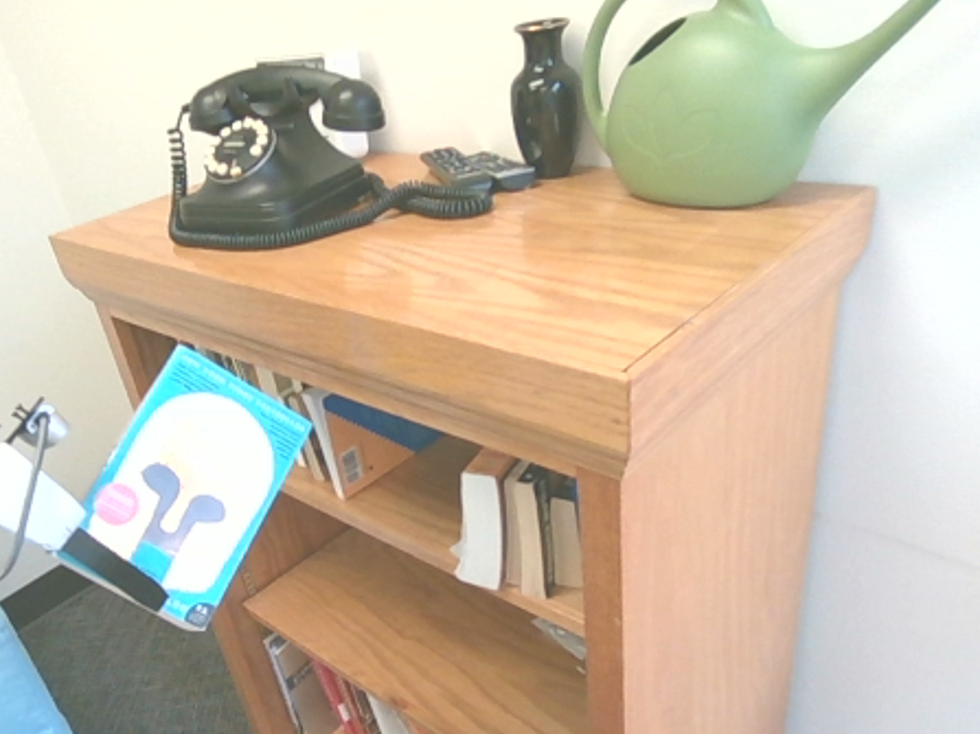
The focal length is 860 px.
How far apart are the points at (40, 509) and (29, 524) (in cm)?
1.2
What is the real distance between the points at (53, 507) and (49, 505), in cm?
0.3
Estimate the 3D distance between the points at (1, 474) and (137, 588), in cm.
15.6
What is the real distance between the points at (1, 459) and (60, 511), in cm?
5.1
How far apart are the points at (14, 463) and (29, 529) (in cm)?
4.5
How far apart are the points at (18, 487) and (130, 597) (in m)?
0.146
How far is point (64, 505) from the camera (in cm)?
58.3
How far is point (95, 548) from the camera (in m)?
0.662
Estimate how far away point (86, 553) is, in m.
0.658
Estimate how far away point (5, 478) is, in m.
0.570
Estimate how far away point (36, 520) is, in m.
0.574
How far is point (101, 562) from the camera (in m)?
0.665
